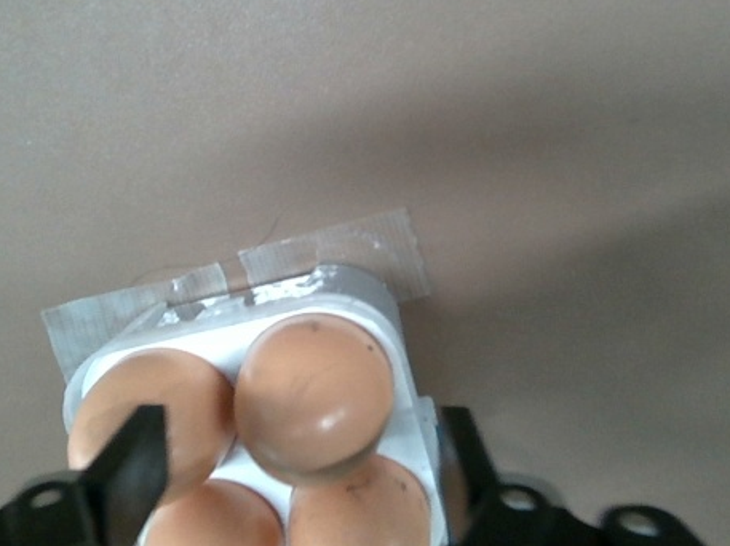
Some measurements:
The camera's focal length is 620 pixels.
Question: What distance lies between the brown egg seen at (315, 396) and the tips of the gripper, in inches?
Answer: About 0.7in

